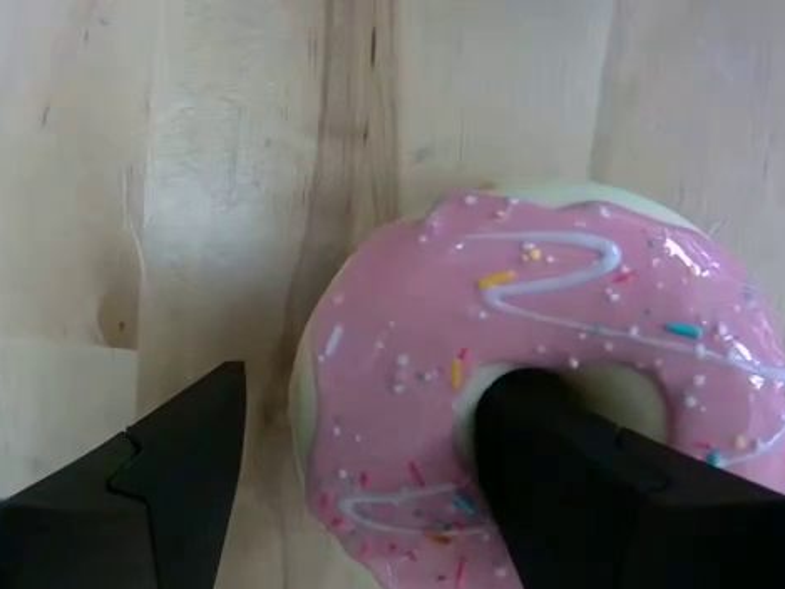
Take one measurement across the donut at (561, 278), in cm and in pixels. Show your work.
Real span ≈ 7.7 cm
Opposite edges: (303, 474), (752, 285)
Apparent span = sqrt((752 - 303)^2 + (474 - 285)^2) = 487 px
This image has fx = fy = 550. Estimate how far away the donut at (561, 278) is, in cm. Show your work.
Depth = focal length * real span / apparent span = 550 * 7.7 / 487 = 8.7 cm
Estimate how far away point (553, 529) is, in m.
0.07
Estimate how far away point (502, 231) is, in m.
0.08
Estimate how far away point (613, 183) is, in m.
0.11
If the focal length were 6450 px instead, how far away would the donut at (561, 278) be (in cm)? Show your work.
Depth = focal length * real span / apparent span = 6450 * 7.7 / 487 = 102.0 cm
